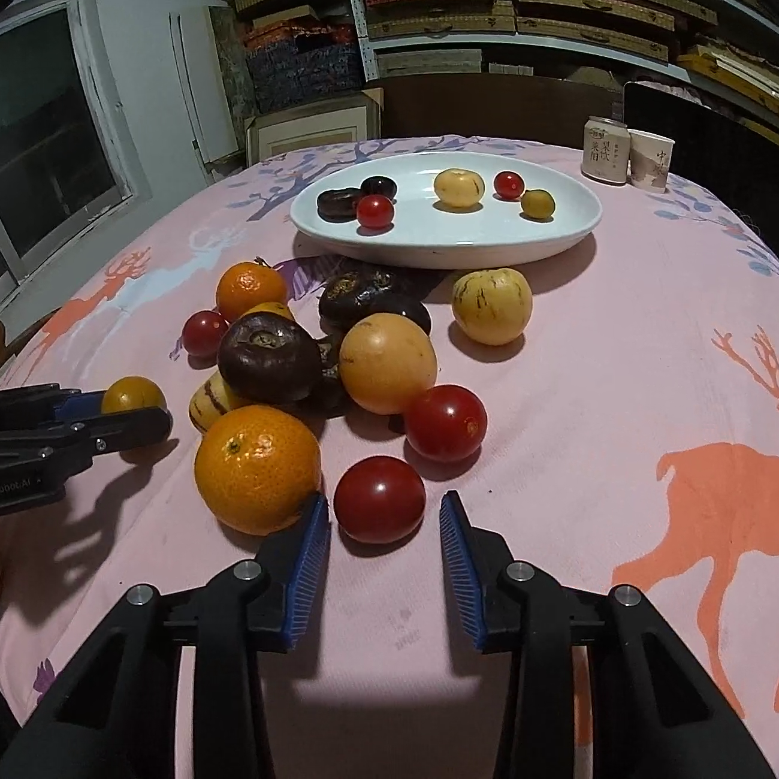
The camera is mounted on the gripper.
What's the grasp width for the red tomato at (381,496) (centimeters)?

I'd say 3.0 cm.

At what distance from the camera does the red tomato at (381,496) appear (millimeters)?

Roughly 111 mm.

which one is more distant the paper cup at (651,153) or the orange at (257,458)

It's the paper cup.

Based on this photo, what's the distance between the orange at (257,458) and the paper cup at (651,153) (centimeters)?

Around 54.8 cm, point to point.

